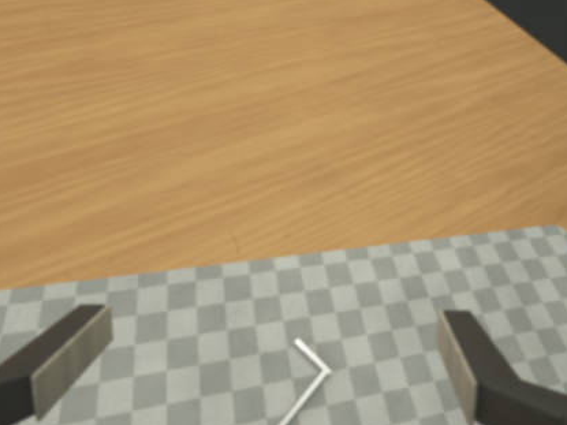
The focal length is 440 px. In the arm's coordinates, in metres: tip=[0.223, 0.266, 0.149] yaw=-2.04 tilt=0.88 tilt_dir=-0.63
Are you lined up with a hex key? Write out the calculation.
Hex key: pixel (288, 414)
Spot straight below the gripper: (255, 402)
Gap right in the image ≈ 0.013 m
Gap up in the image ≈ -0.004 m
Image right, in the arm's axes = (cos(yaw), sin(yaw)) = (cos(-2.04), sin(-2.04)) = (-0.452, -0.892)
Image up, in the arm's axes = (-sin(yaw), cos(yaw)) = (0.892, -0.452)
Move = gap right * image right + gap up * image up = 0.013 * (-0.452, -0.892) + (-0.004) * (0.892, -0.452) = (-0.009, -0.010) m
Goal = tip + move = (0.223, 0.266) + (-0.009, -0.010) = (0.214, 0.256) m
Length of the move = sqrt((-0.009)^2 + (-0.010)^2) = 0.013 m
Lined up (within 0.02 m)? 0.013 < 0.02, so yes
